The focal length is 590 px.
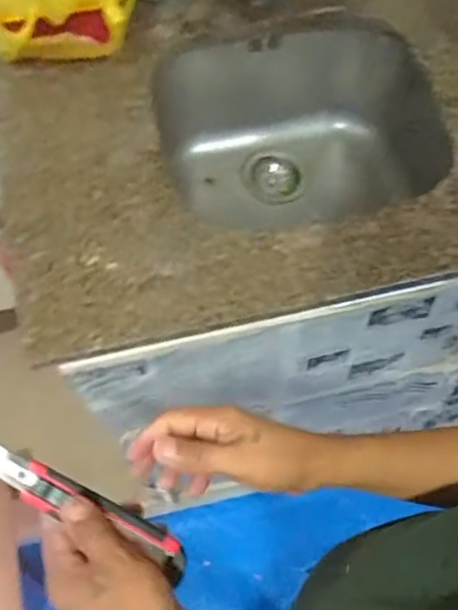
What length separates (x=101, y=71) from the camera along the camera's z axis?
86.8 cm

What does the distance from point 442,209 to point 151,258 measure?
361mm

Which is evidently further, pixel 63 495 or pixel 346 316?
pixel 346 316

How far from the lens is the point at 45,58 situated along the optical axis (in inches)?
34.10

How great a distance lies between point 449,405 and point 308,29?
77.2 centimetres

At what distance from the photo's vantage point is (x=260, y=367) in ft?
2.804

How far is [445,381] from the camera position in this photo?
108.0cm

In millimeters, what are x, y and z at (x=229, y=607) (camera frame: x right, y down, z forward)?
(1, 731, 1305)

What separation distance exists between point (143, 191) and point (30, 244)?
15.1 cm

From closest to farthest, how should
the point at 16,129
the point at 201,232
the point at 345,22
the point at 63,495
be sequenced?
1. the point at 63,495
2. the point at 201,232
3. the point at 16,129
4. the point at 345,22

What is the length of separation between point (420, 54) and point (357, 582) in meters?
0.798

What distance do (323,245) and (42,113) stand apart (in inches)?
15.92

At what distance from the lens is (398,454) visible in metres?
0.426

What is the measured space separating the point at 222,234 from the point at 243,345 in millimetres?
142

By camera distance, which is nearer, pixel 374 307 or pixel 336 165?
pixel 374 307

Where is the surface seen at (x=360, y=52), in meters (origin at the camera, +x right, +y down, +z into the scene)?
(0.209, -0.375, 0.987)

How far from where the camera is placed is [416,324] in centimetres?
85.4

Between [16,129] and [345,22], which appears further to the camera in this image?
[345,22]

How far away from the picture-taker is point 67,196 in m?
0.774

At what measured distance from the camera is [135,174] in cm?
79.1

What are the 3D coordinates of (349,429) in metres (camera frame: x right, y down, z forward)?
(0.257, 0.266, 1.196)

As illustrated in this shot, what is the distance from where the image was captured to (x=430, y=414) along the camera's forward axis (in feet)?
4.091

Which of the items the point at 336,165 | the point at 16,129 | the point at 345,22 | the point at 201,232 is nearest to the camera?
the point at 201,232
